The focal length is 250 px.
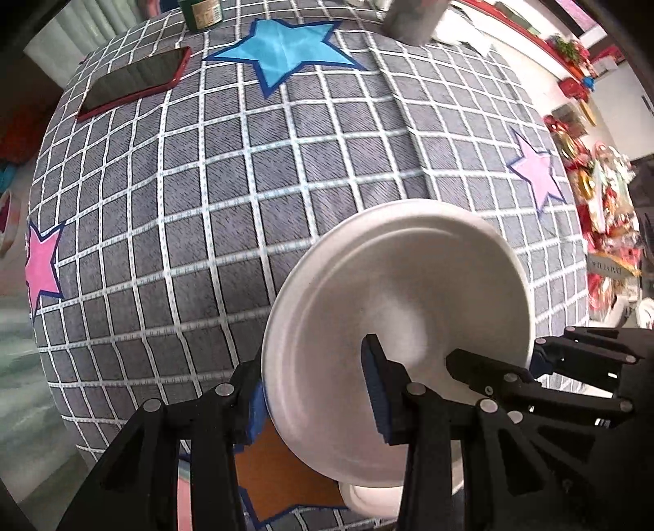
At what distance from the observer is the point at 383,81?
24.5 centimetres

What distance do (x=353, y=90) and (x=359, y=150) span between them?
0.090m

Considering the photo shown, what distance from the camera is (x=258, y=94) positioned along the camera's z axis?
22.4 cm

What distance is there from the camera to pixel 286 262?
22.3cm

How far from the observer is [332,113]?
235mm

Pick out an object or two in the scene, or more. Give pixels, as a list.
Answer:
- checked tablecloth [245,204]

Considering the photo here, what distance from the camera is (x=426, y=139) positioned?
0.246 meters

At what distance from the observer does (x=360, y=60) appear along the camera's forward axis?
0.796 feet

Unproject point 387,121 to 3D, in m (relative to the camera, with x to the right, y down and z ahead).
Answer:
(0.073, -0.172, 0.242)

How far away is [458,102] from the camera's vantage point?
0.840ft

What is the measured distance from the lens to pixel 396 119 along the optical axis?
24.3 cm

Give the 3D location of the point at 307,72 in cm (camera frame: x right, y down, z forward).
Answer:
(-2.0, -24.4, 23.4)
